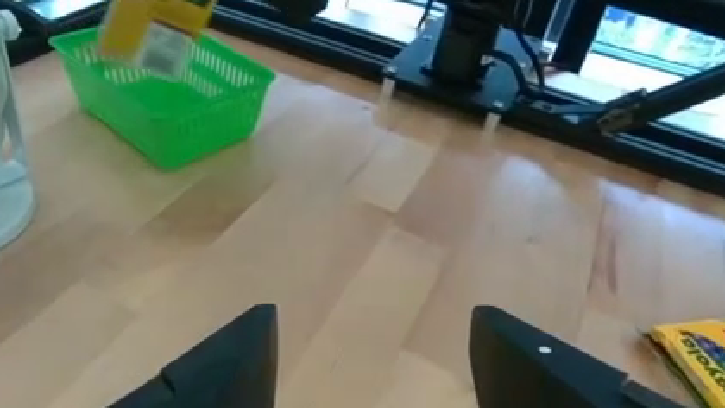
1. The point at column 468, row 102 vs the point at column 456, row 196: is the first one farther from the camera?
a: Yes
b: No
a
2. i need the depth for the point at column 539, row 299
a: 37.3 cm
b: 21.7 cm
a
3. Quick sanity check: the point at column 570, row 213 more than 27 cm out from the camera?
a: Yes
b: No
a
4. Tell me how far into the scene the point at column 461, row 116 sits, measured from the camera.
a: 107.5 cm
b: 55.8 cm
b
5. how far away is the point at column 332, row 313 from the camera in this shot
a: 33.3 cm
b: 15.2 cm
c: 161.3 cm
d: 73.3 cm
a
